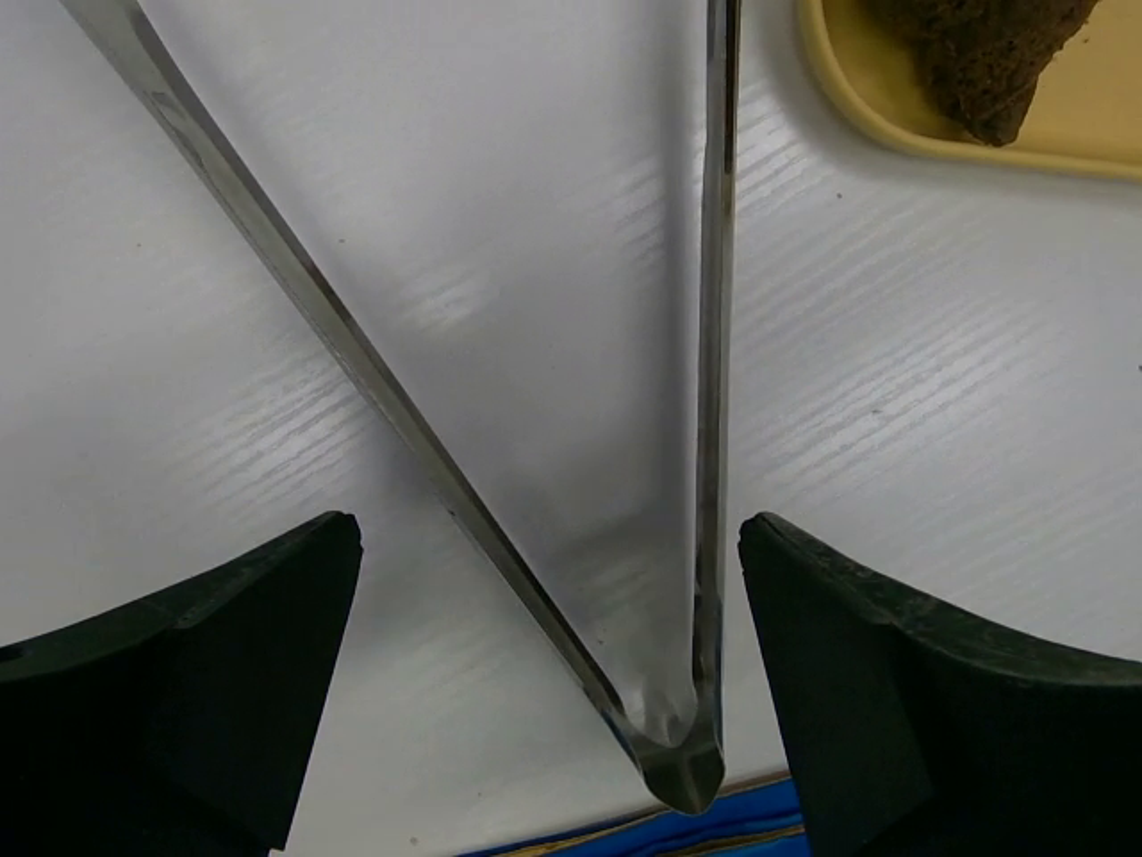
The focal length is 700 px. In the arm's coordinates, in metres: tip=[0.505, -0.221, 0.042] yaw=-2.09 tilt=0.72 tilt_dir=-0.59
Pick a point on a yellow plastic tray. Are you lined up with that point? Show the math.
Yellow plastic tray: pixel (1084, 124)
Where the gripper would land if it went straight down: (547, 490)
Error right in the image ~ 0.123 m
Error up in the image ~ 0.084 m
Image right, in the arm's axes = (cos(yaw), sin(yaw)) = (cos(-2.09), sin(-2.09)) = (-0.496, -0.868)
Image up, in the arm's axes = (-sin(yaw), cos(yaw)) = (0.868, -0.496)
Move = error right * image right + error up * image up = 0.123 * (-0.496, -0.868) + 0.084 * (0.868, -0.496) = (0.012, -0.148) m
Target = tip + move = (0.505, -0.221) + (0.012, -0.148) = (0.517, -0.369) m
Length of the move = sqrt(0.012**2 + (-0.148)**2) = 0.148 m
Lined up (within 0.02 m)? 0.148 >= 0.02, so no
